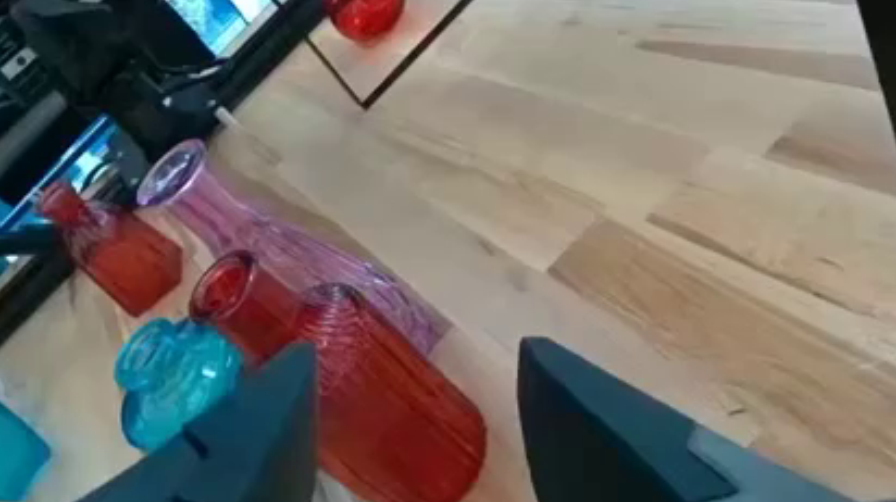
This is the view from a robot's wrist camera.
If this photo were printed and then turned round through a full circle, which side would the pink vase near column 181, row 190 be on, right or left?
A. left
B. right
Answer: A
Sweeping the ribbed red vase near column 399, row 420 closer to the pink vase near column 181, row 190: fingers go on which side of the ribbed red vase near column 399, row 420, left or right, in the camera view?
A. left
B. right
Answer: B
